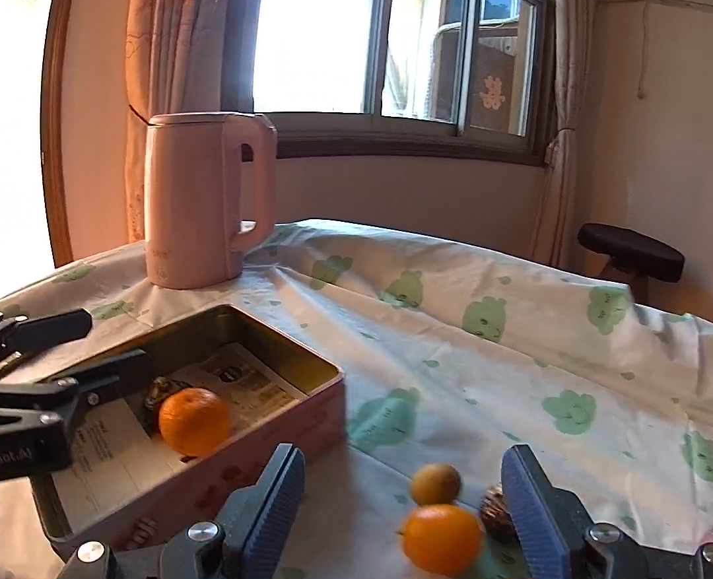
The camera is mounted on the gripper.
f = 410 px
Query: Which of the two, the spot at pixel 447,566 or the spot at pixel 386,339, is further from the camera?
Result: spot at pixel 386,339
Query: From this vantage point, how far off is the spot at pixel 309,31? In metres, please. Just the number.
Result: 1.24
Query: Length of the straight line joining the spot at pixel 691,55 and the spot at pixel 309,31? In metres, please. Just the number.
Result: 2.06
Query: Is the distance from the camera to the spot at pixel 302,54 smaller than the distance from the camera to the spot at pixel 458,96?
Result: Yes.
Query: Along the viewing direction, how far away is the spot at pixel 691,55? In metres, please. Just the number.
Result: 1.41
